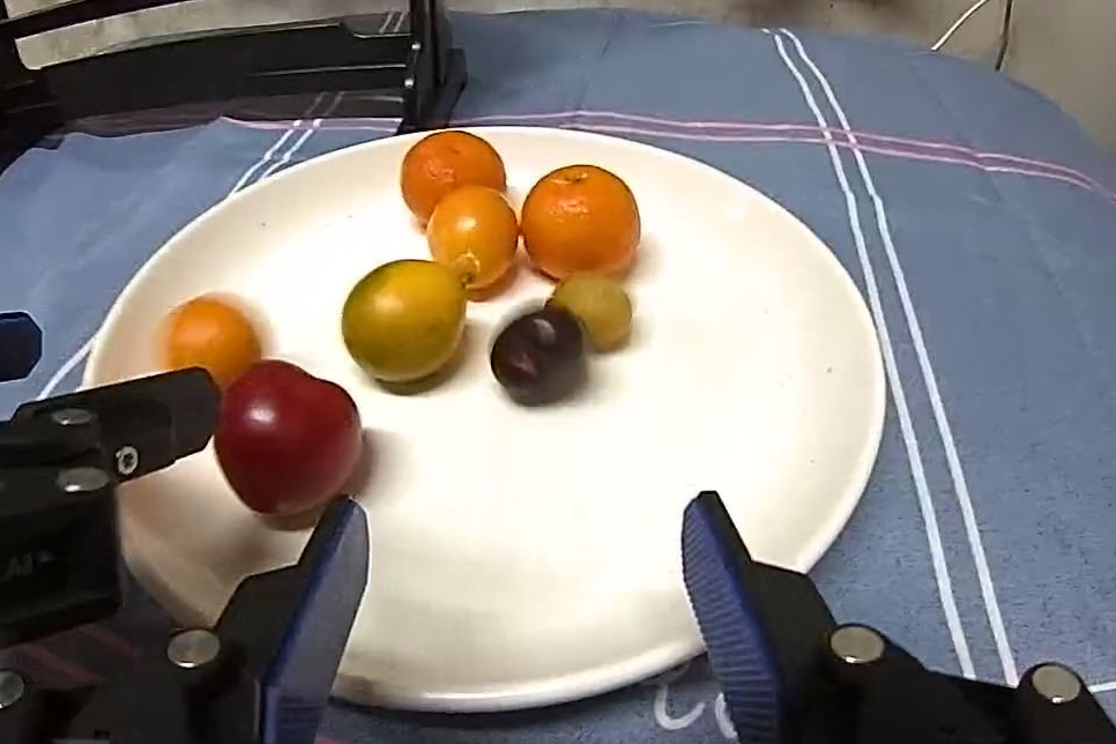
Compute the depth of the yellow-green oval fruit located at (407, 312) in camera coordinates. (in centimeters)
about 21.5 cm

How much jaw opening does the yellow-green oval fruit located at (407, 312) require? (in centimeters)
about 3.8 cm

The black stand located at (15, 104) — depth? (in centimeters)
about 40.8 cm

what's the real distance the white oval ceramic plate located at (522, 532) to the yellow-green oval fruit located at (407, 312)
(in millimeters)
about 75 mm

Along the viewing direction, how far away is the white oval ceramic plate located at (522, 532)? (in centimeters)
about 18.9 cm

